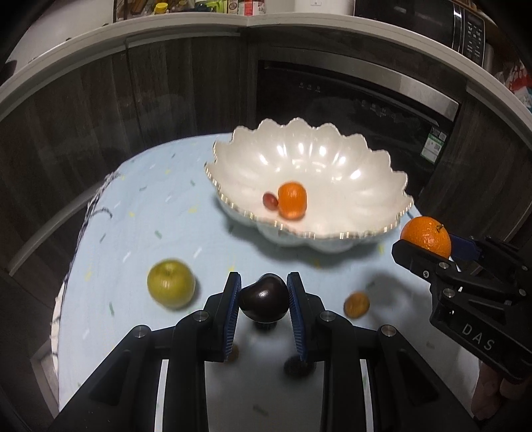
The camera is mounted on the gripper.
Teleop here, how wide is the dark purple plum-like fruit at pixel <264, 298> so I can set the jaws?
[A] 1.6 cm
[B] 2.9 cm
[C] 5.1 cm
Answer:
[B] 2.9 cm
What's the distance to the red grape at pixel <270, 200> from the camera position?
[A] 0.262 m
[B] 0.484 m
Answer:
[A] 0.262 m
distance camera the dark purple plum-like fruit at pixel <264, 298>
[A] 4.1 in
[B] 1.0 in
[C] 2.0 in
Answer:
[A] 4.1 in
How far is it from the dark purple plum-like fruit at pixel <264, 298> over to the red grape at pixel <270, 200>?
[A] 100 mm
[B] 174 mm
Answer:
[B] 174 mm
